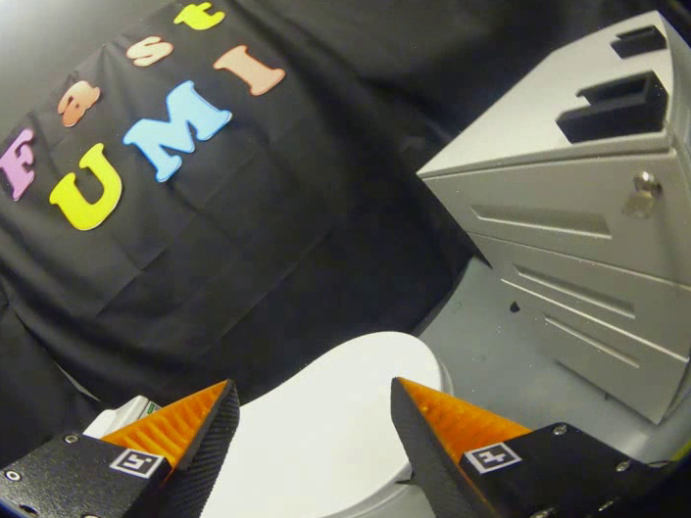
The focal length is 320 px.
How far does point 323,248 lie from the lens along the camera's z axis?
1117 mm

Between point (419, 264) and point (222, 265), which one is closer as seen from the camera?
point (222, 265)

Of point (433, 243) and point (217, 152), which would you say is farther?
point (433, 243)

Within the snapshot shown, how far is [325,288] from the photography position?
3.700ft

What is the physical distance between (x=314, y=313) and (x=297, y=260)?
0.736 ft

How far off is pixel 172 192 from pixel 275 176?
0.36 meters

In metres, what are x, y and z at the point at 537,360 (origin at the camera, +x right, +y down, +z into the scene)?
(0.509, 0.305, 0.696)

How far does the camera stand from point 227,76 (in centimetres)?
98.3

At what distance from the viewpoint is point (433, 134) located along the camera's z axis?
1.05 meters

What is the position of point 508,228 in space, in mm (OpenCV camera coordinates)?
(210, -43, 375)

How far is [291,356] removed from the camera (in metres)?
1.11

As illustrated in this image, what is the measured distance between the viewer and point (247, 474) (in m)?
0.36

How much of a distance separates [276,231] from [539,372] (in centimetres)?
94.1

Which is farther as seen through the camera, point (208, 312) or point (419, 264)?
point (419, 264)

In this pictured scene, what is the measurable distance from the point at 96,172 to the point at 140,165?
0.619 ft

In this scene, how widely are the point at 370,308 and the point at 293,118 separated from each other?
854mm

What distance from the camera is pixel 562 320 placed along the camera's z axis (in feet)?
1.39

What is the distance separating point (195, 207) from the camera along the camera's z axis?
3.226 feet

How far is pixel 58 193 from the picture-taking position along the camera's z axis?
0.82 metres

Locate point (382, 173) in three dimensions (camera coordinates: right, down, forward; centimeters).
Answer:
(14.4, -36.4, 116.3)

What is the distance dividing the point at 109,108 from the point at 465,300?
1.62 metres
